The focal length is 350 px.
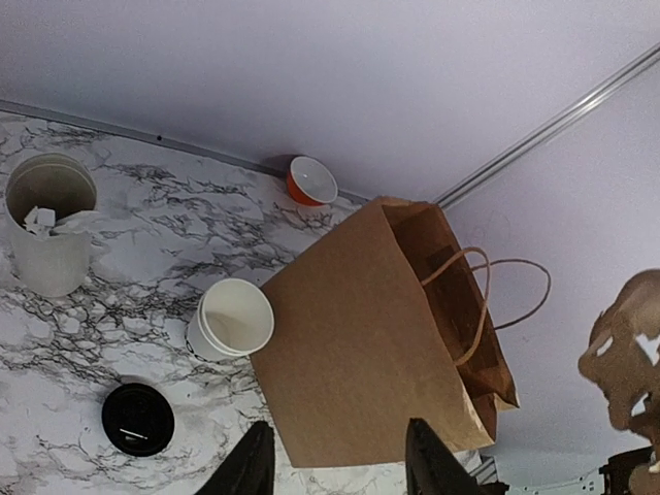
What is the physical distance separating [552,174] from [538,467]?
73.5 cm

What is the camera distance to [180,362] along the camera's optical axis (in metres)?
0.422

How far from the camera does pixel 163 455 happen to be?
1.131 ft

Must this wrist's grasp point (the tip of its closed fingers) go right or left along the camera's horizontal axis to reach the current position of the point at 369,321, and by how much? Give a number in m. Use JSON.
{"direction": "right", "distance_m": 0.031}

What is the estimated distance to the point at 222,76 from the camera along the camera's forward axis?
0.509 meters

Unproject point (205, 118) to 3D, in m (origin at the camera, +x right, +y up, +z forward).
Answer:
(-0.240, 0.250, 0.576)

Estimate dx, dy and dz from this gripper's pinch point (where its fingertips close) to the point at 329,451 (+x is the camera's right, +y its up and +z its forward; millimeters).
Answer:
(-10, -194, 298)

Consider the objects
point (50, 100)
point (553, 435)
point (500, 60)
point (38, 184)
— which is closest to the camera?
point (38, 184)

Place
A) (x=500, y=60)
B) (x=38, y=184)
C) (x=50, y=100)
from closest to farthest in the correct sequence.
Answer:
(x=38, y=184), (x=50, y=100), (x=500, y=60)

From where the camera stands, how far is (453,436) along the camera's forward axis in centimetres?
27.8

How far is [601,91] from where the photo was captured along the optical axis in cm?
63.5

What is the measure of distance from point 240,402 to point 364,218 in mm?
316

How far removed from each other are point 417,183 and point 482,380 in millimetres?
637

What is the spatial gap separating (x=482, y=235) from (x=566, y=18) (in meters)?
0.593

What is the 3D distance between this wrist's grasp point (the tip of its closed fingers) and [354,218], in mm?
257

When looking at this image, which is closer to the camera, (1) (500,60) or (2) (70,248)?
(2) (70,248)

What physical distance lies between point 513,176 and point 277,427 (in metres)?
0.820

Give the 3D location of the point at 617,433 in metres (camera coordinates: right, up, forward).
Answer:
(0.622, -0.397, 0.526)

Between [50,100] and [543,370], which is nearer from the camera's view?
[50,100]

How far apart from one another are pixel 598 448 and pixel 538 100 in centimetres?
82.3

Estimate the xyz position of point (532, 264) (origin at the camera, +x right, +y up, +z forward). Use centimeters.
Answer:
(48.5, -2.5, 76.9)

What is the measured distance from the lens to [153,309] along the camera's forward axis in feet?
1.409

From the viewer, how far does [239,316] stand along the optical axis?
43.9cm

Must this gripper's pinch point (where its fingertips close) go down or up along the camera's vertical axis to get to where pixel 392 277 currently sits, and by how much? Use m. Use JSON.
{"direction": "up", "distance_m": 0.032}

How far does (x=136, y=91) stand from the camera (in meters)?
0.478

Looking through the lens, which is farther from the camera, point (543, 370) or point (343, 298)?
point (543, 370)

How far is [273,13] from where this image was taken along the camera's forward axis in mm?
431
